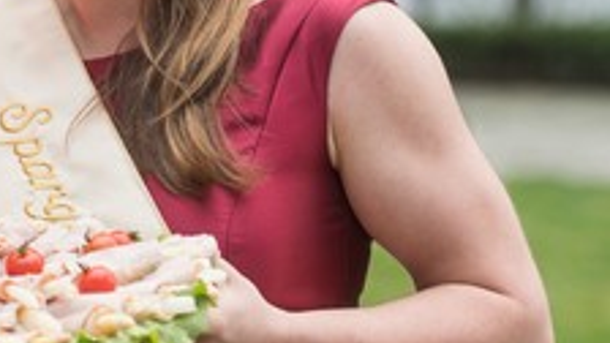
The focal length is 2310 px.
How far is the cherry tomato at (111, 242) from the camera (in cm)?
220.7
